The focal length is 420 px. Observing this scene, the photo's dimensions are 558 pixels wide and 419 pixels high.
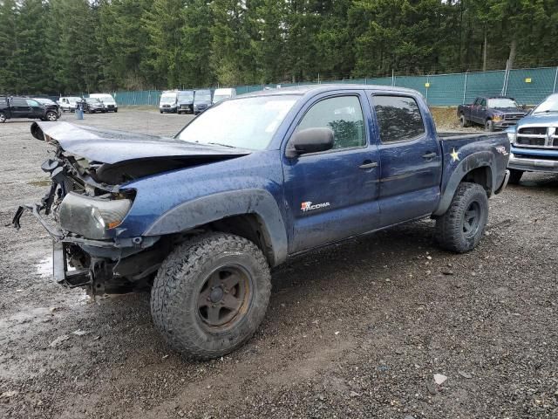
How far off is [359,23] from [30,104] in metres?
29.2

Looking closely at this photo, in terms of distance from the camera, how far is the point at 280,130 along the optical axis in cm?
332

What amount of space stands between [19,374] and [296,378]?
1869mm

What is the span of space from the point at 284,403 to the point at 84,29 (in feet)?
282

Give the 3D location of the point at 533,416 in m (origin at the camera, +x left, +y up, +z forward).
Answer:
(-1.44, -1.17, 2.38)

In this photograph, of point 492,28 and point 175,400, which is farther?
point 492,28

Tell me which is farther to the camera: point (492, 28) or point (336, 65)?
point (336, 65)

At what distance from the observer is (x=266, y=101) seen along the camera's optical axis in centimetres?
382

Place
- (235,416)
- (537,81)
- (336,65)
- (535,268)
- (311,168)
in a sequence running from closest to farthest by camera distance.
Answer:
(235,416)
(311,168)
(535,268)
(537,81)
(336,65)

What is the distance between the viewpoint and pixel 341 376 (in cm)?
277

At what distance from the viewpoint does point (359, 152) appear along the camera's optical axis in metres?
3.71

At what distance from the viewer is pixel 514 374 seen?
2752 millimetres

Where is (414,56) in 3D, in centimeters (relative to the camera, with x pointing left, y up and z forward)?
(-1173, 1324, 3647)

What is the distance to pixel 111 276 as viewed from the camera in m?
2.85

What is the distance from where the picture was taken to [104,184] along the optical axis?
276 cm

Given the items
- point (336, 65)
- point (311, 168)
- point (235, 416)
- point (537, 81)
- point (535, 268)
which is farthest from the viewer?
point (336, 65)

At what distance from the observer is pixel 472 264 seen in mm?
4578

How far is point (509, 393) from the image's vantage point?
2.58 m

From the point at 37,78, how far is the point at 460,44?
70.6 m

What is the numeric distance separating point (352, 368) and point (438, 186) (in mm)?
2434

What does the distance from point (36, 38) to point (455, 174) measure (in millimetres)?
89504

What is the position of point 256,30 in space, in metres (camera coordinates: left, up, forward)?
(2.68, 21.60, 50.81)

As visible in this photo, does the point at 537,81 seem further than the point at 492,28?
No
